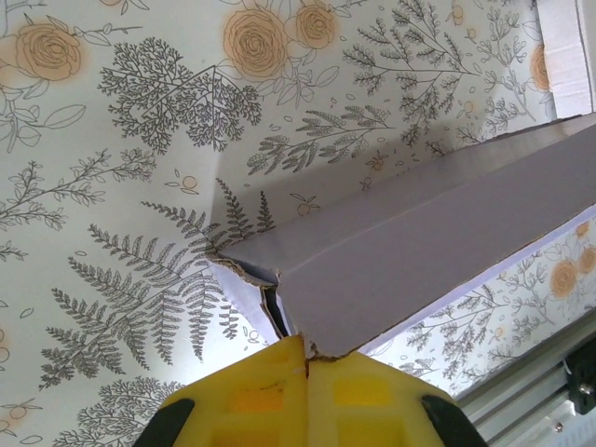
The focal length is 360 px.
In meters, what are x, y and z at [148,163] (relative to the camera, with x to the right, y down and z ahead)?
(-0.084, -0.033, 0.198)

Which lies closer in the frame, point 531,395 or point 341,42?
point 341,42

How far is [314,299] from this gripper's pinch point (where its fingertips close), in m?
0.015

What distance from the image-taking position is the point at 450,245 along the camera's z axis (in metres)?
0.108

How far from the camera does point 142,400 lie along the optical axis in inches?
8.36

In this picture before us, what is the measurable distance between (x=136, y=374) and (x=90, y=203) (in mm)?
102

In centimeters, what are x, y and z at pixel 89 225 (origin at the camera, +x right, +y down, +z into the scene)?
(-11.2, 0.1, 19.1)

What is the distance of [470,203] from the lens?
12.2 centimetres

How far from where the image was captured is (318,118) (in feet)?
0.771

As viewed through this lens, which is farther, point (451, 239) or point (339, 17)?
point (339, 17)

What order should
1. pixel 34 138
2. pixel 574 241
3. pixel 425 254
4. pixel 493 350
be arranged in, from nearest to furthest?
pixel 425 254
pixel 34 138
pixel 493 350
pixel 574 241

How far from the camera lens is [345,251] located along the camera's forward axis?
0.360 ft

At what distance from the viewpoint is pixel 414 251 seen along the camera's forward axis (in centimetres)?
10.7

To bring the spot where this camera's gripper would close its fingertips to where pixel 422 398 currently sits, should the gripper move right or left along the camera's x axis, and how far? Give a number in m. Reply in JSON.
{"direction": "right", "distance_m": 0.019}

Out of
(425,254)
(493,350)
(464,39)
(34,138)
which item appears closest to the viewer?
(425,254)

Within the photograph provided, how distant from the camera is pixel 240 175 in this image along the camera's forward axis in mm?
219

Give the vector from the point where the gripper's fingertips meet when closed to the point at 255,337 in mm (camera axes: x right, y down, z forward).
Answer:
(-31, 40, 142)

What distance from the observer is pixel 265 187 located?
22.6 cm

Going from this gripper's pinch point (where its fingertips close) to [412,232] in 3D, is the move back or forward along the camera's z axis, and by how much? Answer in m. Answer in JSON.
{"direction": "forward", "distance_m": 0.020}

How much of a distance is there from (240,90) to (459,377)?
11.61 inches

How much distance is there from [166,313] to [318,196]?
0.389 ft

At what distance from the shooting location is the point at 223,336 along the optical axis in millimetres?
227

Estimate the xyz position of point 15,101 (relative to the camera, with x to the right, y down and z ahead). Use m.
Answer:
(-0.137, -0.059, 0.172)

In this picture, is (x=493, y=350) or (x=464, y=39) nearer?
(x=464, y=39)

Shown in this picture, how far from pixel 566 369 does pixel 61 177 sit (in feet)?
1.577

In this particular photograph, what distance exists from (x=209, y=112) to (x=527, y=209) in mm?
167
